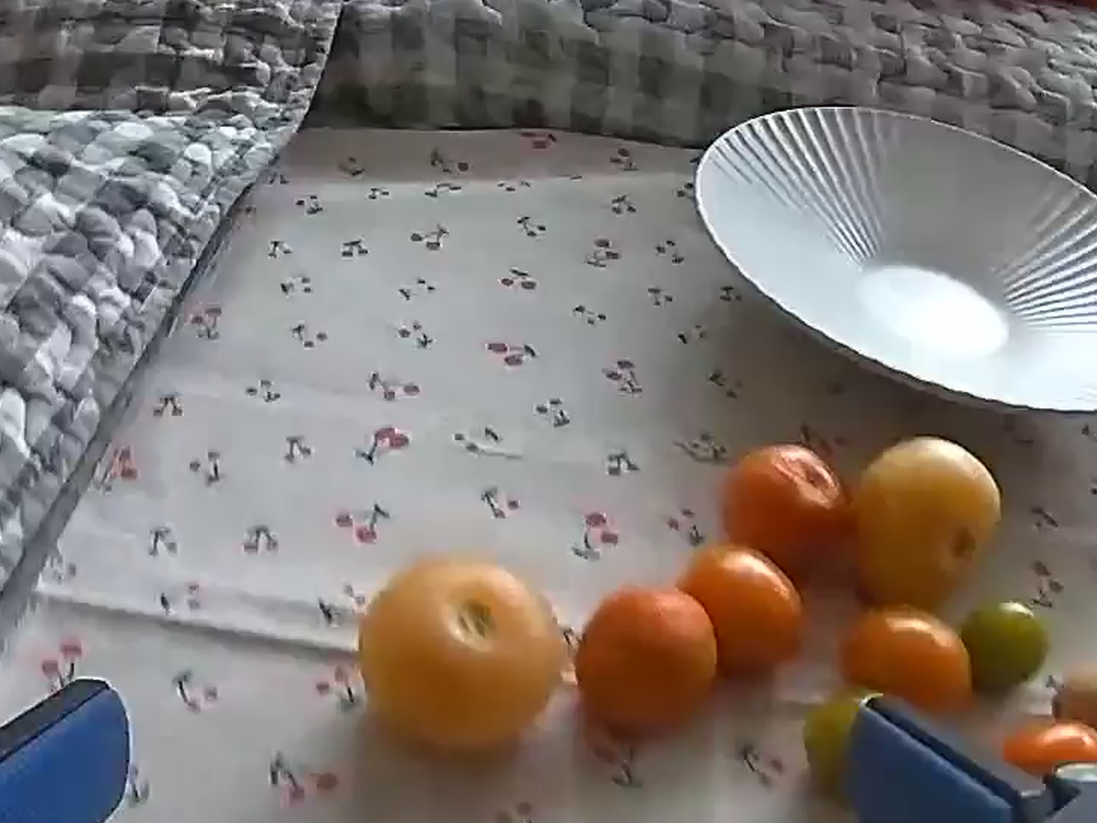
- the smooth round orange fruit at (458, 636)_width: 5 cm
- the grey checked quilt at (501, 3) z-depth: 51 cm
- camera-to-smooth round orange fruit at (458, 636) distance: 27 cm
